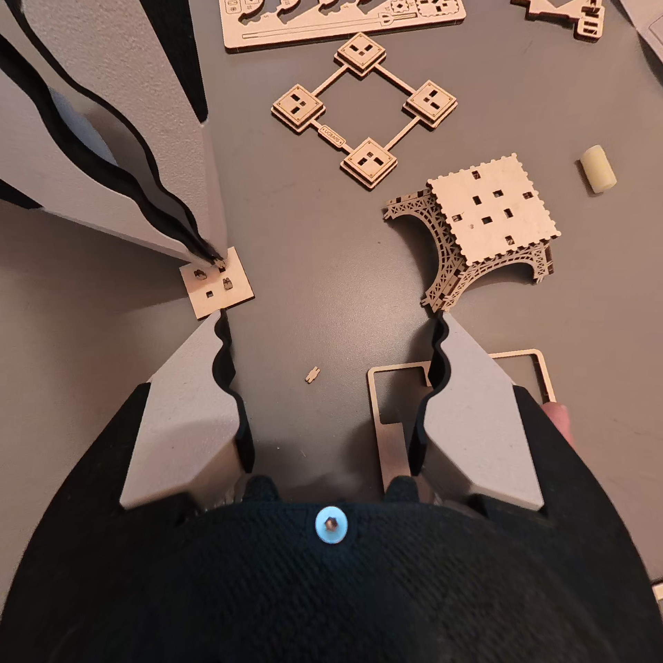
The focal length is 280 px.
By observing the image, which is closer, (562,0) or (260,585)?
(260,585)

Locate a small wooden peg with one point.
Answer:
[221,267]

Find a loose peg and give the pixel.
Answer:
[313,374]

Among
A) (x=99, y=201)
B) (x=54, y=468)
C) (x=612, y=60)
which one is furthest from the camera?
(x=612, y=60)

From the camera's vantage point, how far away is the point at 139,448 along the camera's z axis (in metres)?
0.07

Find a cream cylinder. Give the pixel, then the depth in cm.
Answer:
[597,174], 16.0 cm

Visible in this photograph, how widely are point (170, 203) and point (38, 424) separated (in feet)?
0.44

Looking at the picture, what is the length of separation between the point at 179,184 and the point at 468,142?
0.17 metres

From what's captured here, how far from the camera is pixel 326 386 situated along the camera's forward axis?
142mm

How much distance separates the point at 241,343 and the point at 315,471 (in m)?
0.07

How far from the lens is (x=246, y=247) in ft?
0.52

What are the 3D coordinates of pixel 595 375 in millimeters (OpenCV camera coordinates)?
(136, 23, 144)

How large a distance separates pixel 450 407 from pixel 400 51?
0.780 ft

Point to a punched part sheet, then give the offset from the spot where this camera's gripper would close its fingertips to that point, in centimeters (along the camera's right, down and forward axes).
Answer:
(340, 25), offset (0.6, -19.2, 3.5)

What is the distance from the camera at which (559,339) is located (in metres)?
0.15

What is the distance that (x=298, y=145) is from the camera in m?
0.17

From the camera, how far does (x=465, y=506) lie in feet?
0.21

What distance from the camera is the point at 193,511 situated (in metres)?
0.06

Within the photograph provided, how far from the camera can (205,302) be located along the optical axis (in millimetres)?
149

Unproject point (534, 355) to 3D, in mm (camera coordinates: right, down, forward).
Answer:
(106, 13, 145)

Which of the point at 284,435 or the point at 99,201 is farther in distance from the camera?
the point at 284,435
